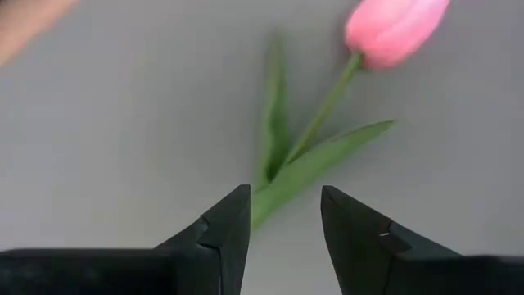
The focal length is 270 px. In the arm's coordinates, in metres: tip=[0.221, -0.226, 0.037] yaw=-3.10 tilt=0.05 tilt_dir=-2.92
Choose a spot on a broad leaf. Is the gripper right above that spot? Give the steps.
Broad leaf: at (299, 173)
Going straight down, the gripper lands at: (280, 163)
Error right in the image: about 0.010 m
Error up in the image: about -0.005 m
Image right, in the arm's axes = (cos(yaw), sin(yaw)) = (cos(-3.10), sin(-3.10)) = (-0.999, -0.042)
Image up, in the arm's axes = (-sin(yaw), cos(yaw)) = (0.042, -0.999)
Move = error right * image right + error up * image up = 0.010 * (-0.999, -0.042) + (-0.005) * (0.042, -0.999) = (-0.010, 0.005) m
Goal = tip + move = (0.221, -0.226) + (-0.010, 0.005) = (0.211, -0.221) m
Length of the move = sqrt((-0.010)^2 + 0.005^2) = 0.011 m
Lined up (within 0.02 m)? 0.011 < 0.02, so yes
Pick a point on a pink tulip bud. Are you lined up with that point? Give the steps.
Pink tulip bud: at (390, 25)
Going straight down, the gripper lands at: (280, 163)
Error right in the image: about 0.042 m
Error up in the image: about 0.064 m
Image right, in the arm's axes = (cos(yaw), sin(yaw)) = (cos(-3.10), sin(-3.10)) = (-0.999, -0.042)
Image up, in the arm's axes = (-sin(yaw), cos(yaw)) = (0.042, -0.999)
Move = error right * image right + error up * image up = 0.042 * (-0.999, -0.042) + 0.064 * (0.042, -0.999) = (-0.039, -0.066) m
Goal = tip + move = (0.221, -0.226) + (-0.039, -0.066) = (0.182, -0.292) m
Length of the move = sqrt((-0.039)^2 + (-0.066)^2) = 0.077 m
Lined up (within 0.02 m)? 0.077 >= 0.02, so no
